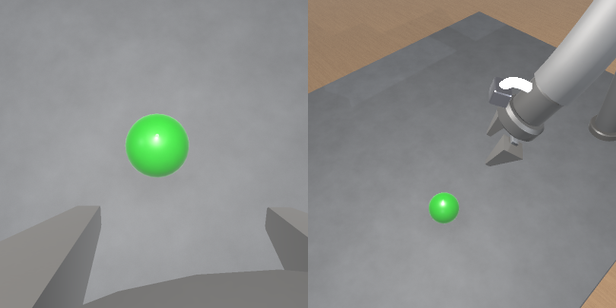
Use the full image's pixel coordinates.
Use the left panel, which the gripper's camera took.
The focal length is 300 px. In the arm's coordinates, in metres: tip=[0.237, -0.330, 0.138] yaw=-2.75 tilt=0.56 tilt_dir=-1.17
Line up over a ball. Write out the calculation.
Ball: at (156, 145)
Where the gripper would land: (165, 230)
Gap right in the picture ≈ -0.009 m
Gap up in the picture ≈ 0.074 m
Picture right, in the arm's axes = (cos(yaw), sin(yaw)) = (cos(-2.75), sin(-2.75)) = (-0.924, -0.382)
Picture up, in the arm's axes = (-sin(yaw), cos(yaw)) = (0.382, -0.924)
Move = gap right × picture right + gap up × picture up = -0.009 × (-0.924, -0.382) + 0.074 × (0.382, -0.924) = (0.037, -0.065) m
Goal = tip + move = (0.237, -0.330) + (0.037, -0.065) = (0.274, -0.395) m
Length of the move = √(0.037² + (-0.065)²) = 0.075 m
Lined up before moving (within 0.02 m)? 0.075 ≥ 0.02, so no
